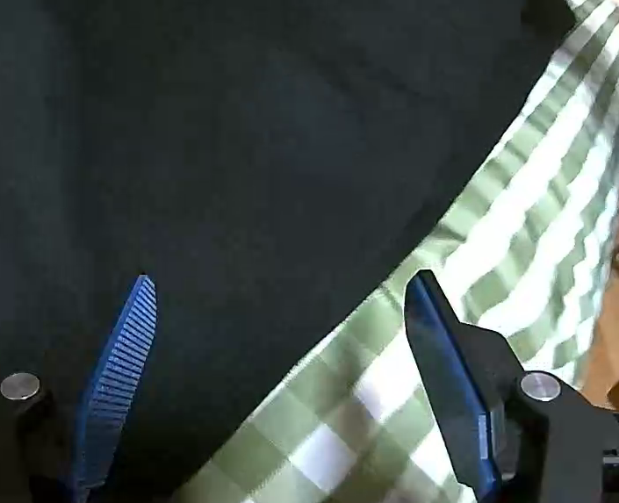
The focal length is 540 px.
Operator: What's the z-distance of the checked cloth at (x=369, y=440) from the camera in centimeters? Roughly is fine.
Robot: Depth: 15 centimetres.
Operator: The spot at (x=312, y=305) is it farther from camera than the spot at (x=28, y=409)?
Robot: Yes.
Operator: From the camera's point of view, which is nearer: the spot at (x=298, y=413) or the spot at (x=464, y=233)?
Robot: The spot at (x=298, y=413).
